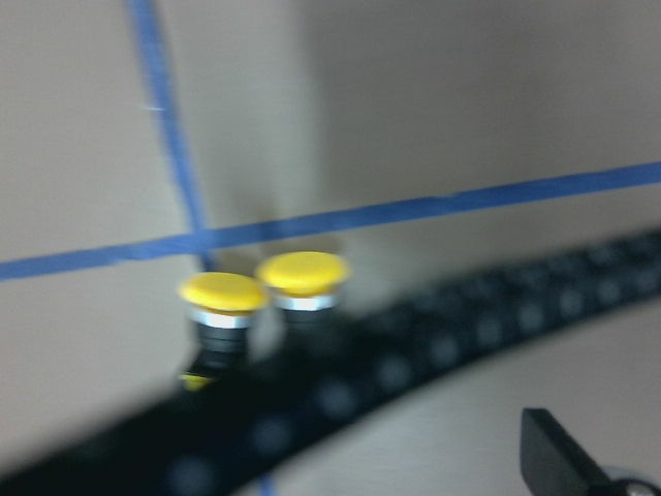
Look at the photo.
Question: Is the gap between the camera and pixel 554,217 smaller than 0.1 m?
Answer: no

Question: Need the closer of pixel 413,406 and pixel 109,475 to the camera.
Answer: pixel 109,475

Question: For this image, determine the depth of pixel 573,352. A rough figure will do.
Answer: 0.25 m

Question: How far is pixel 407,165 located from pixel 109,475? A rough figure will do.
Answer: 0.18 m

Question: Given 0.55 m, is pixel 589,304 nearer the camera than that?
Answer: yes

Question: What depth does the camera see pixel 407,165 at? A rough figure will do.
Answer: 0.23 m

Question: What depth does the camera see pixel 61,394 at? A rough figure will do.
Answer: 0.26 m

